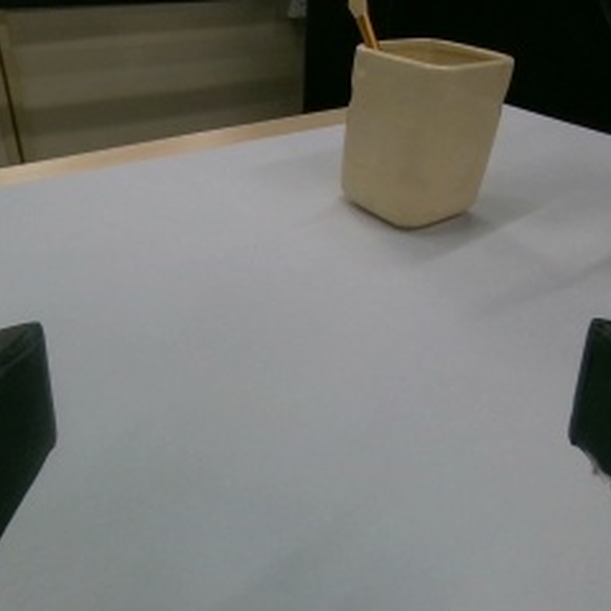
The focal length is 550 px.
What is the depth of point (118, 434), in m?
0.23
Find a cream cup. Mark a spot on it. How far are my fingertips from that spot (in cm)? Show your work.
Where the fingertips would meet: at (305, 342), depth ≈ 11.4 cm
Cream cup: at (423, 131), depth ≈ 34.4 cm
Forward = object depth − fingertip depth = 34.4 − 11.4 = 23.0 cm
Right of the fingertips ≈ 9.4 cm
Down from the fingertips ≈ -11.7 cm
Total distance = √(forward² + right² + down²) = √(23.0² + 9.4² + (-11.7)²) = 27.5 cm
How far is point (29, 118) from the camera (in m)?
1.43
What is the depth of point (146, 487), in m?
0.21
